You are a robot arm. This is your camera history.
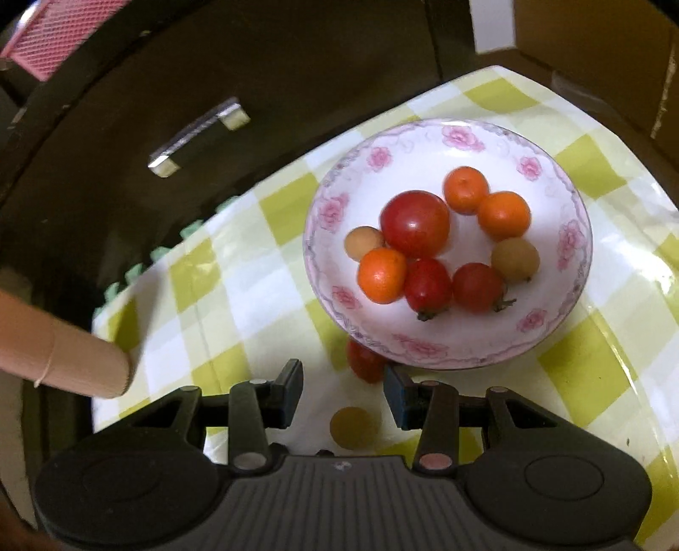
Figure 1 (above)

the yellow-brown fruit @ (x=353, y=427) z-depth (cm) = 18
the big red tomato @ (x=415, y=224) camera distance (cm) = 17
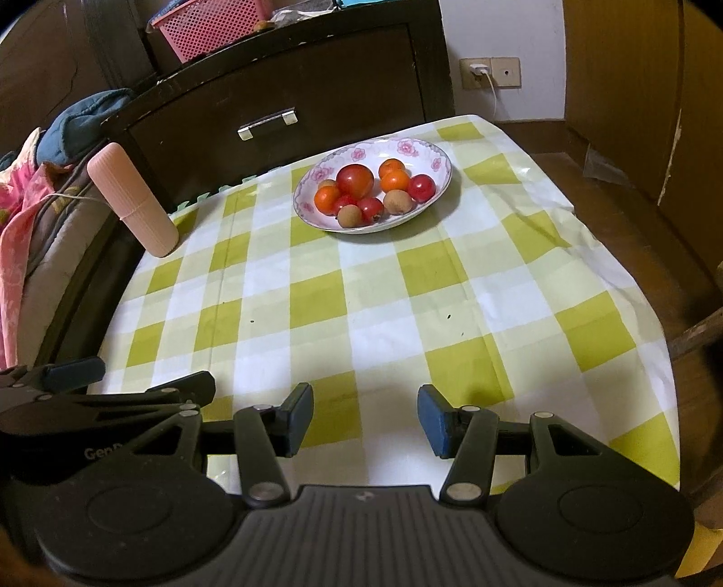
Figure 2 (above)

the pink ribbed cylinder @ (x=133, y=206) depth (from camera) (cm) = 36
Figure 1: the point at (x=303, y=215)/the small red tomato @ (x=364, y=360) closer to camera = small red tomato @ (x=364, y=360)
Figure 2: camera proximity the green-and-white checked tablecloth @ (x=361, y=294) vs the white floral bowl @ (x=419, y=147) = green-and-white checked tablecloth
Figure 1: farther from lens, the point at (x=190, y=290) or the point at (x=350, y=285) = point at (x=190, y=290)
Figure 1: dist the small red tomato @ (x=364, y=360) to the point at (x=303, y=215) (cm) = 14
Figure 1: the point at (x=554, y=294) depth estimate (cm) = 15
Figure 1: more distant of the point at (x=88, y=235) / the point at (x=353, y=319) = point at (x=88, y=235)
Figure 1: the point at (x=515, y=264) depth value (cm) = 16
